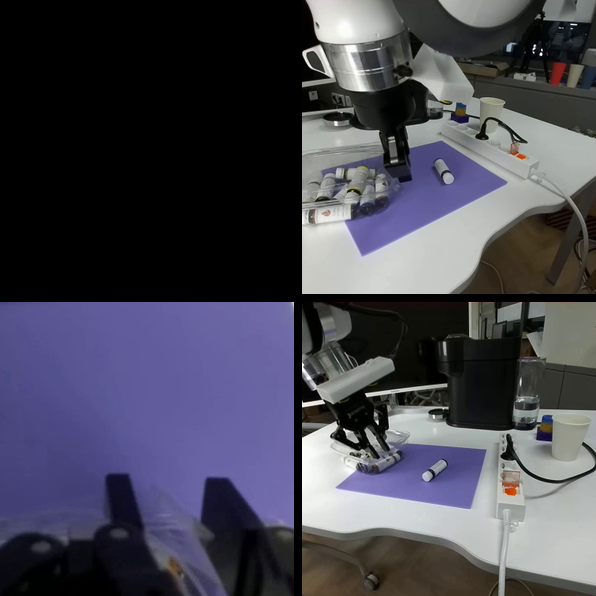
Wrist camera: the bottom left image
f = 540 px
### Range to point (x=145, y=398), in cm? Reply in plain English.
From the viewpoint of this photo, point (x=145, y=398) is 24.1 cm away.

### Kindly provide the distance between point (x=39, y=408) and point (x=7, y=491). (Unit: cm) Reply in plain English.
The direct distance between point (x=39, y=408) and point (x=7, y=491) works out to 4.4 cm.

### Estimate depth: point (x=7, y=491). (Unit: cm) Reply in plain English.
The camera sees point (x=7, y=491) at a depth of 25.5 cm.

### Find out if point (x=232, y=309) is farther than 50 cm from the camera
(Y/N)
N.

